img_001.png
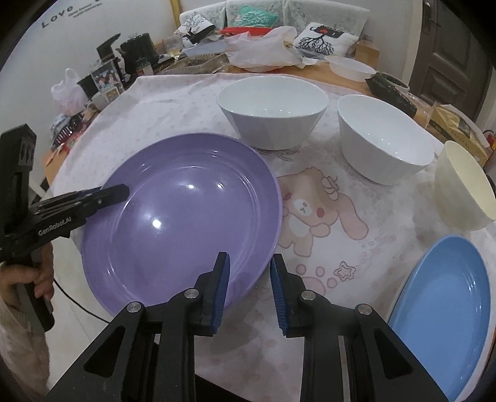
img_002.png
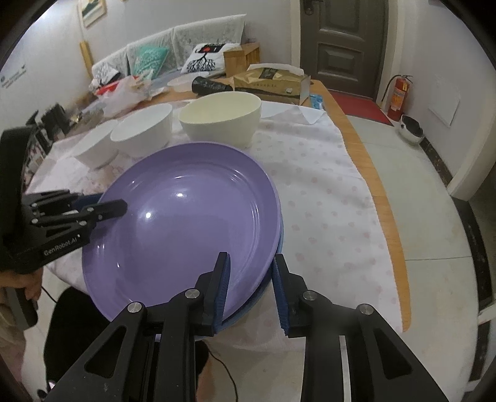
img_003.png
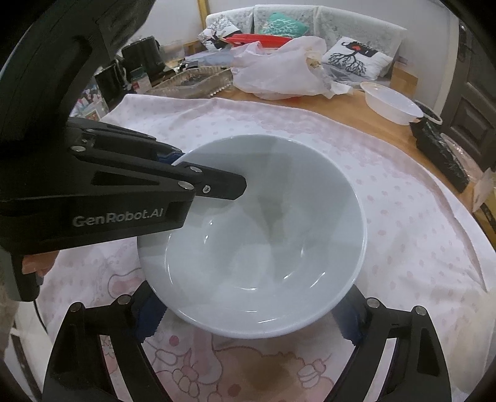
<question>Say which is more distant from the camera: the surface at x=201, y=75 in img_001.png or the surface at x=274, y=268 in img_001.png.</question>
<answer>the surface at x=201, y=75 in img_001.png</answer>
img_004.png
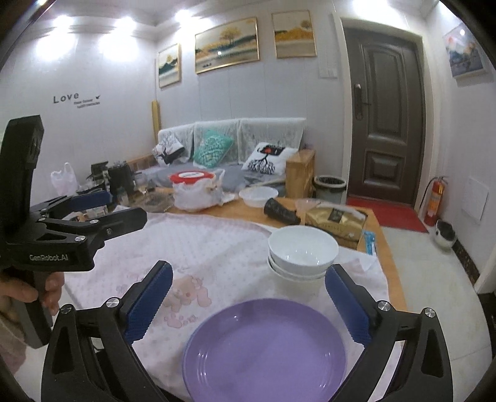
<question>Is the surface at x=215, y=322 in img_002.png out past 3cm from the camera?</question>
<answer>yes</answer>
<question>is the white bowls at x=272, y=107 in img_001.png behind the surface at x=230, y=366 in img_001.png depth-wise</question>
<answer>yes</answer>
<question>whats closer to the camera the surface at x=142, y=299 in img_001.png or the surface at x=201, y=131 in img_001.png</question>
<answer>the surface at x=142, y=299 in img_001.png</answer>
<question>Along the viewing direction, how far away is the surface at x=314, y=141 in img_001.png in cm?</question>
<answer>20.7cm</answer>
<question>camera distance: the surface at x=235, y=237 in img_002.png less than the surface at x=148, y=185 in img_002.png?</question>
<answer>yes</answer>
